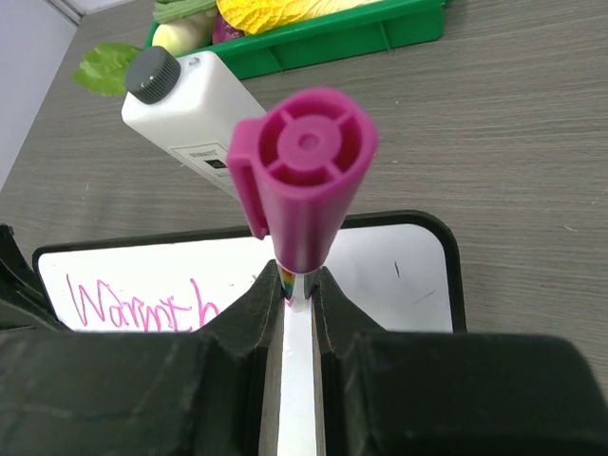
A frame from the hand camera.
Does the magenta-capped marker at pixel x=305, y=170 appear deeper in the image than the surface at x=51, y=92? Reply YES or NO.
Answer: NO
